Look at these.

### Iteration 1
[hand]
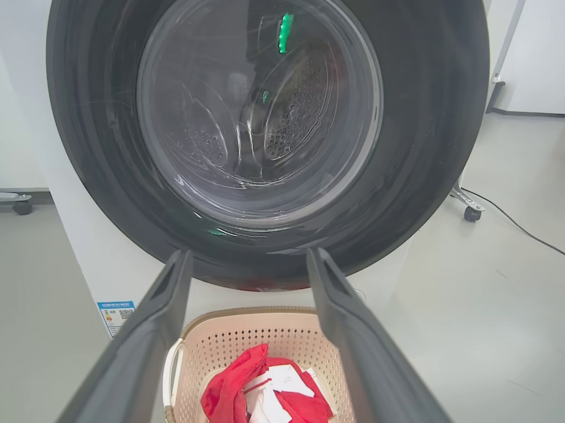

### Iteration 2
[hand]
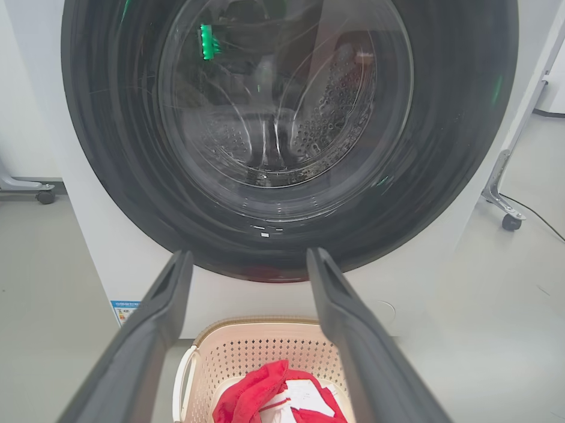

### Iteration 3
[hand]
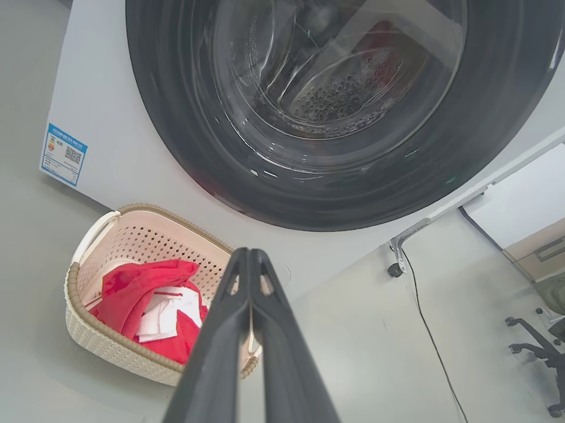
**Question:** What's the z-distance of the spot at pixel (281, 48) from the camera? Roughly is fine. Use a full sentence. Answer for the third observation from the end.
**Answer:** The depth at the spot at pixel (281, 48) is 37 cm.

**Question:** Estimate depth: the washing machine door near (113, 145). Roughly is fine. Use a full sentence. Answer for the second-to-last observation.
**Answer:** The picture puts the washing machine door near (113, 145) at a depth of 32 cm.

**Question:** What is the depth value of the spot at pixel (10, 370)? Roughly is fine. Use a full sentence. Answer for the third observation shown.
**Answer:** The spot at pixel (10, 370) appears at a camera distance of 34 cm.

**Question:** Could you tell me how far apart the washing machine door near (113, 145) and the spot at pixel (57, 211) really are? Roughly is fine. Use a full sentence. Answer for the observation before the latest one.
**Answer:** In the real scene, the washing machine door near (113, 145) and the spot at pixel (57, 211) are separated by 82 cm, point to point.

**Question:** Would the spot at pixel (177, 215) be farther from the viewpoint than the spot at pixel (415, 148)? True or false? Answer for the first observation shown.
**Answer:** true

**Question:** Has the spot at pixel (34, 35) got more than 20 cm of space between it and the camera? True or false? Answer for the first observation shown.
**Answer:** true

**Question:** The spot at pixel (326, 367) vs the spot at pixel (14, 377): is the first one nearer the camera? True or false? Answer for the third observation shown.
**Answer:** false

